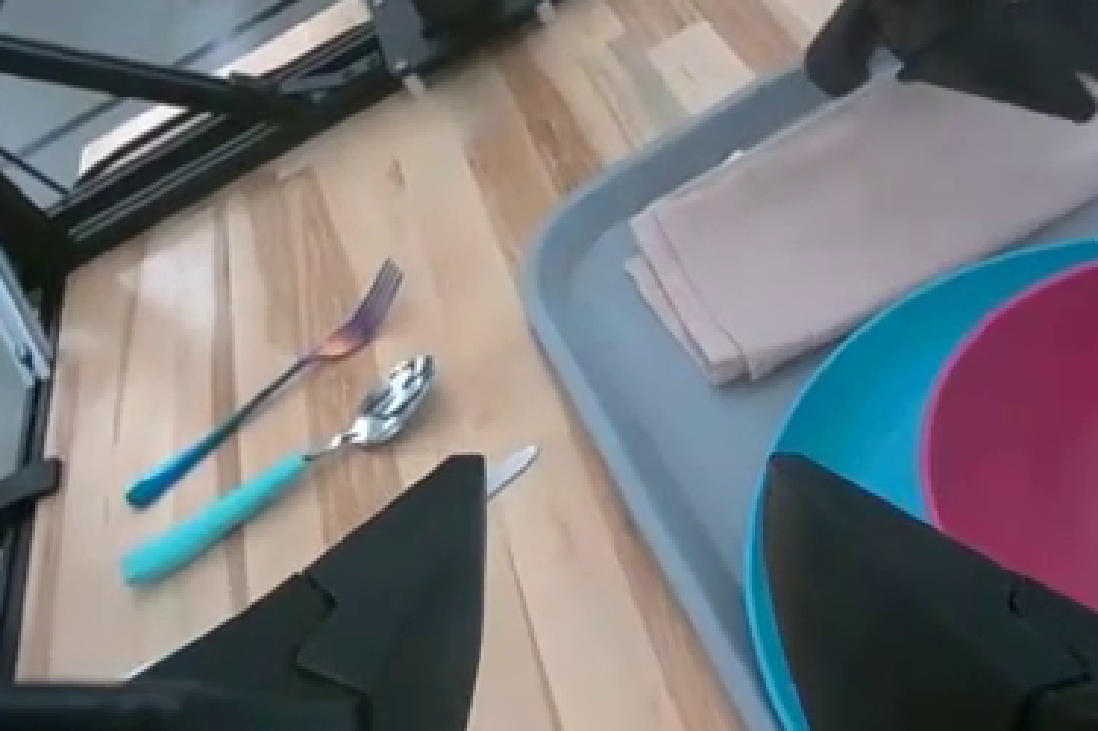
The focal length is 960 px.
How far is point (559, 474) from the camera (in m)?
0.440
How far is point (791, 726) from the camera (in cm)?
30.5
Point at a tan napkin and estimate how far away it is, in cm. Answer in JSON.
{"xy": [920, 174], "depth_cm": 46.6}
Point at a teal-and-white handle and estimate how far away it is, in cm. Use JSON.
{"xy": [157, 559], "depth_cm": 49.3}
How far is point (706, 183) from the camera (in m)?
0.514
